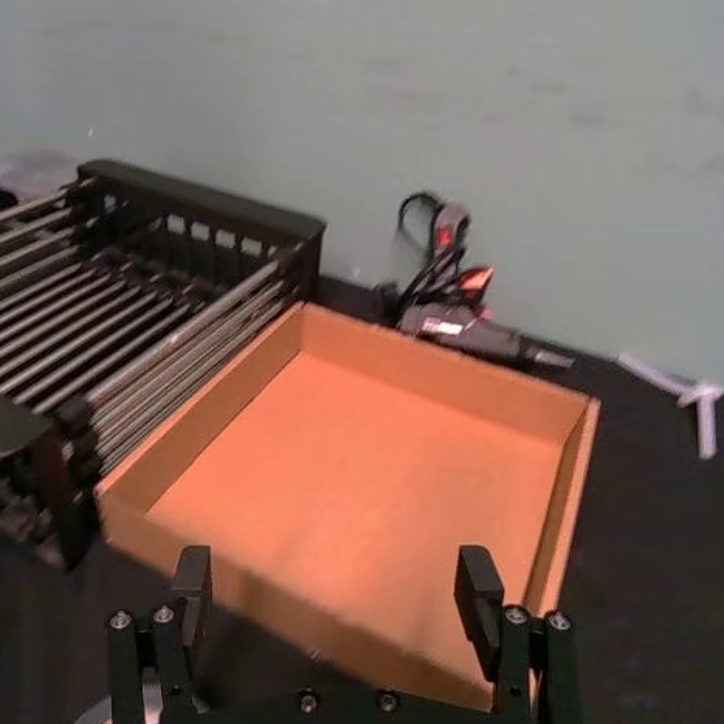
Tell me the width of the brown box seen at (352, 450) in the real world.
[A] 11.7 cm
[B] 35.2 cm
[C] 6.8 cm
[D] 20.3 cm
[D]
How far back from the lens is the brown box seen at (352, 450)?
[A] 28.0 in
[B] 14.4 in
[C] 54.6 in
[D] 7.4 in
[B]
